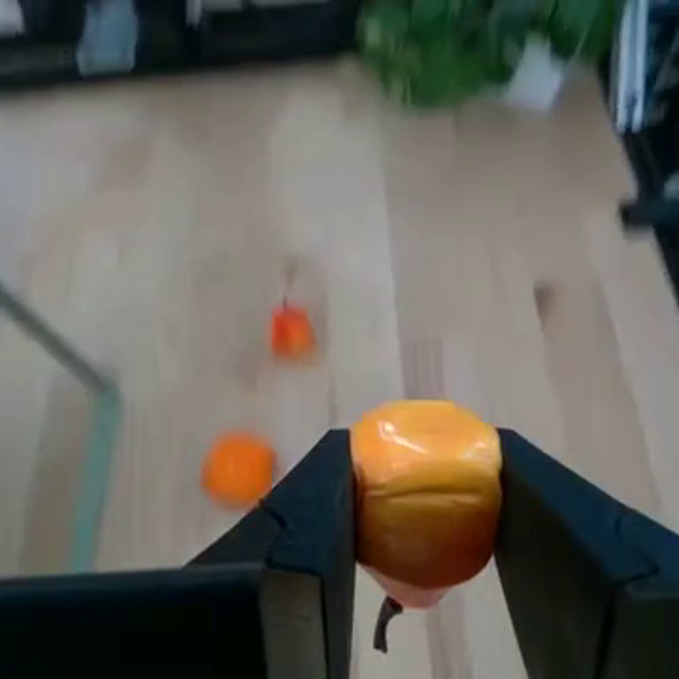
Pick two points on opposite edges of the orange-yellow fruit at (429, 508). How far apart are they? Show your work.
Actual size ≈ 3.3 cm
Edges: (422, 400), (436, 602)
Size in the image = √((436 - 422)² + (602 - 400)²) = 202 px
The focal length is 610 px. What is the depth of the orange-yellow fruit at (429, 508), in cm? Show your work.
Depth = focal length · actual size / size in the image = 610 · 3.3 / 202 = 10.0 cm
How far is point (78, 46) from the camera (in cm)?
55.7
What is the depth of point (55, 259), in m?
0.460
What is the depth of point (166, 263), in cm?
45.2
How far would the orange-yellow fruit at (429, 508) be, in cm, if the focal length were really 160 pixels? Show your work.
Depth = focal length · actual size / size in the image = 160 · 3.3 / 202 = 2.6 cm
